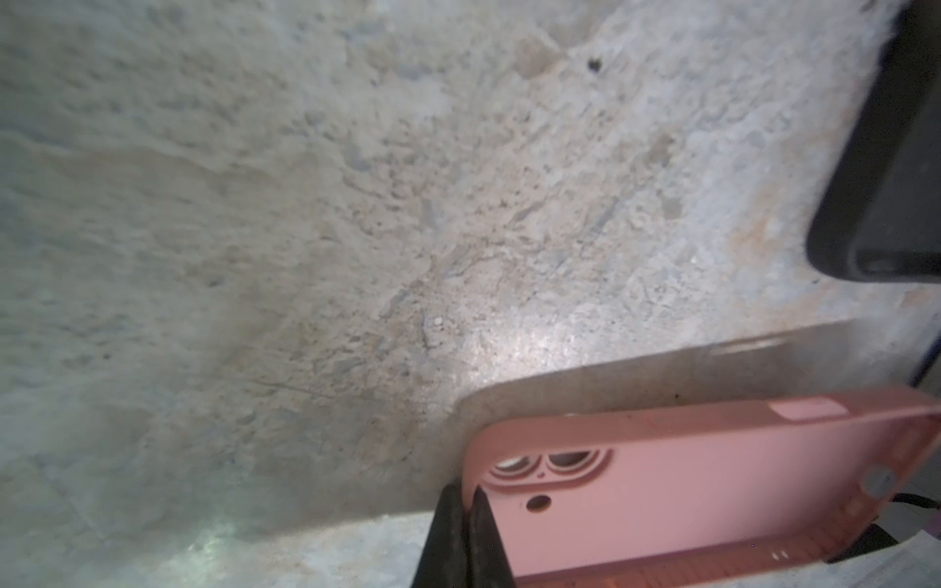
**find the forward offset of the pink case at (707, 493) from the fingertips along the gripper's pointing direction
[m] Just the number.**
0.013

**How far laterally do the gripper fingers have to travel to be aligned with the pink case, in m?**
right 0.089

